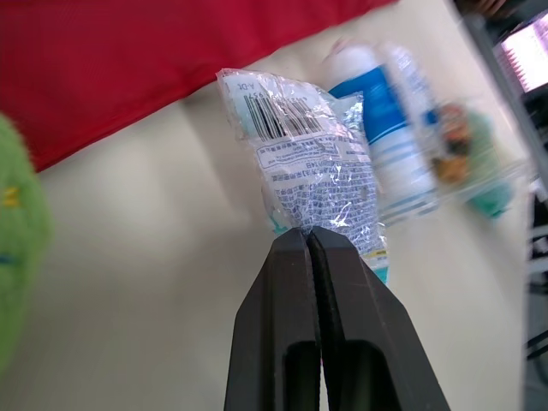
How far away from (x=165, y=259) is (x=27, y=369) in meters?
0.038

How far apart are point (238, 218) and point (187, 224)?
0.019 m

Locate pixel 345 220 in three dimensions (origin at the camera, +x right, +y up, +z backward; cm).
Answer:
(2.4, -0.5, -11.3)

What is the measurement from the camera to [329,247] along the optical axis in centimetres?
7.8

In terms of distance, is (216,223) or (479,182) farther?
(479,182)

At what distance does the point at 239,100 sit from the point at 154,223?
0.149 feet

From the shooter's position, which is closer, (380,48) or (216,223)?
(216,223)

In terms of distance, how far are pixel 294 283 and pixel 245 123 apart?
5.8cm

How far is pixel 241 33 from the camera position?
138 millimetres

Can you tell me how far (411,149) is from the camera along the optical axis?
17.0cm

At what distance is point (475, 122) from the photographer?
263mm

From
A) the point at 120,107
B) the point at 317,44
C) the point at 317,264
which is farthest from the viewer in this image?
the point at 317,44

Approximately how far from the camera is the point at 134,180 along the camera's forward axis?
97 mm

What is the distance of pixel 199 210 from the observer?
0.107m

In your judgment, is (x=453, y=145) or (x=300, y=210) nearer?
(x=300, y=210)

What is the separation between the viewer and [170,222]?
0.326ft

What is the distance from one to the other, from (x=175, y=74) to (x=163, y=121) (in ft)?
0.054

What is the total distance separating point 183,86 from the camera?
0.114 metres

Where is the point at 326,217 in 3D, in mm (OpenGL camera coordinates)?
(17, -4, -108)

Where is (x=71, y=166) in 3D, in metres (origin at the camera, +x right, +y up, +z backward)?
(-0.054, 0.010, -0.088)

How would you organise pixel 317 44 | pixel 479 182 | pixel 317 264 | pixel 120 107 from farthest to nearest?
pixel 479 182 > pixel 317 44 > pixel 120 107 > pixel 317 264

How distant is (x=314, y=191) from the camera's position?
10.8 centimetres
